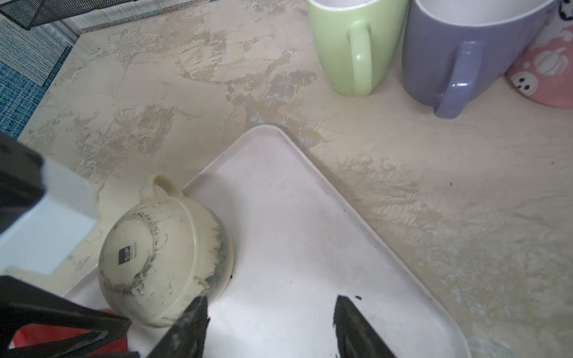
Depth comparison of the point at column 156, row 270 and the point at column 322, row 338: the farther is the point at column 322, row 338.
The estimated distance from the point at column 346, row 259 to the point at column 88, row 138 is 45.5 cm.
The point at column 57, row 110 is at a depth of 44.6 cm.
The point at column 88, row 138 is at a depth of 37.9 cm.
